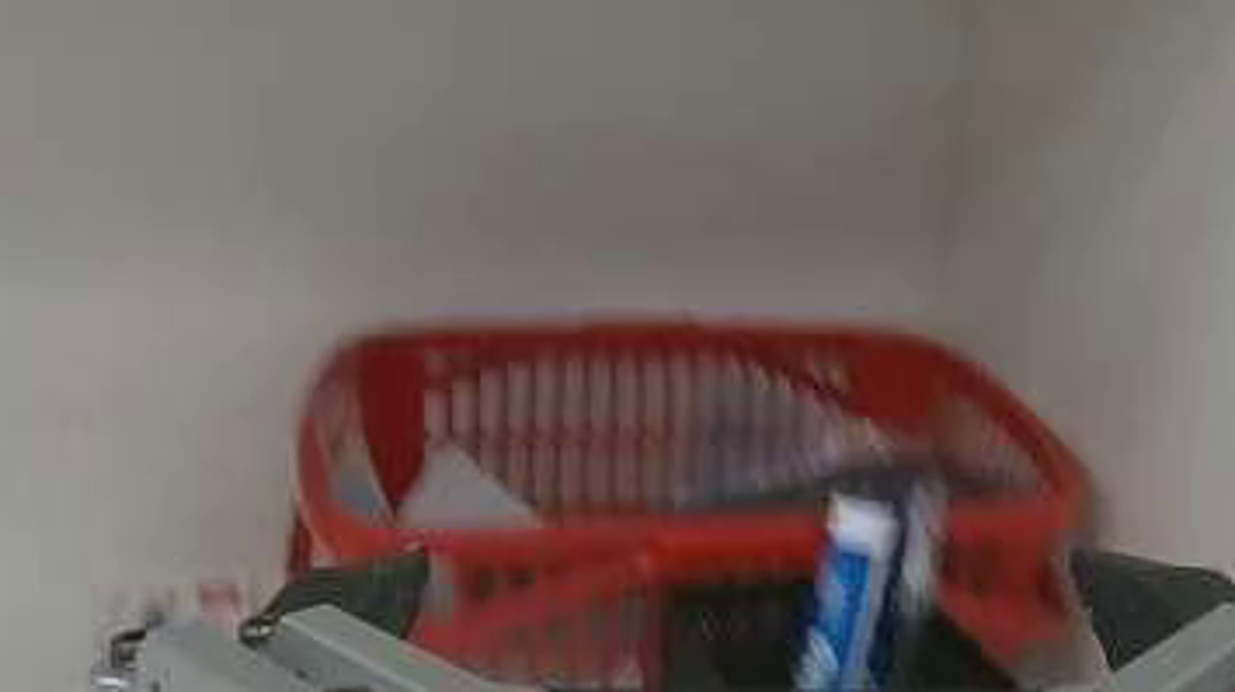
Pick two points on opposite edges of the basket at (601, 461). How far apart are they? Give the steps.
Actual size ≈ 24.4 cm
Opposite edges: (301, 436), (1084, 502)
Apparent size = √((1084 − 301)² + (502 − 436)²) = 786 px
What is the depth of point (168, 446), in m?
0.538
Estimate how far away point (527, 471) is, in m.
0.557
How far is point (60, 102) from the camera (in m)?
0.495
